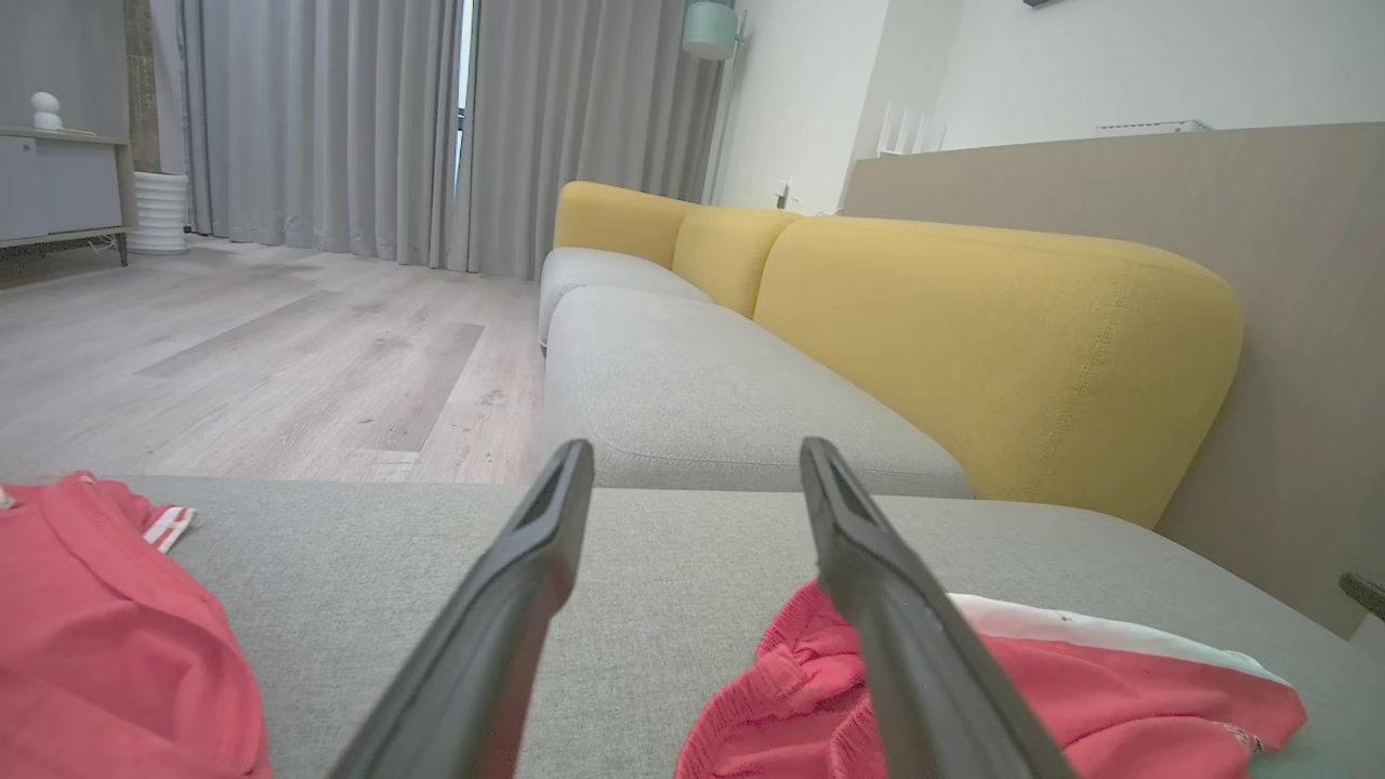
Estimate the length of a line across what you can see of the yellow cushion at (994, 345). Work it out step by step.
Physical size ≈ 40.2 cm
Edges: (971, 480), (1014, 231)
Size in the image = √((1014 - 971)² + (480 - 231)²) = 253 px
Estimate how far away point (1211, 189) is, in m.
0.784
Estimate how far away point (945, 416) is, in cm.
84.8
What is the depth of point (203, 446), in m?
0.996
